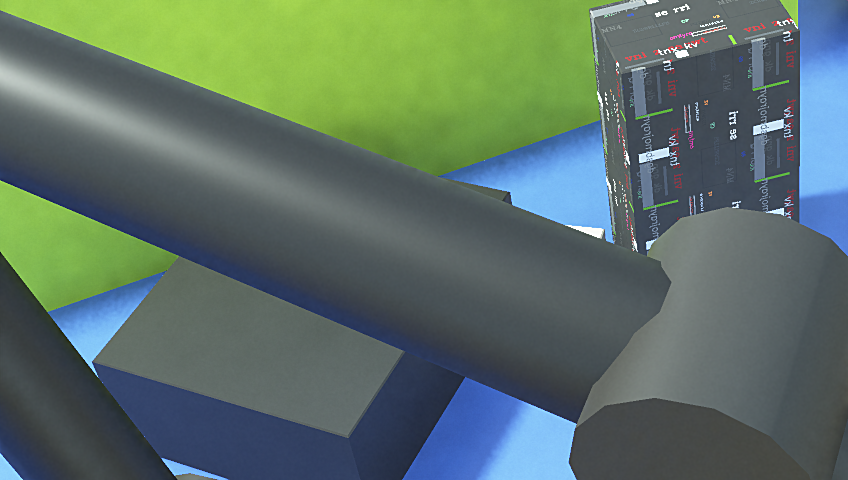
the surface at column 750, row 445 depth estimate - 36.8 centimetres
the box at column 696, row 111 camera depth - 80.6 centimetres
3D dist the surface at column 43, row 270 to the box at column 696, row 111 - 40.0 centimetres
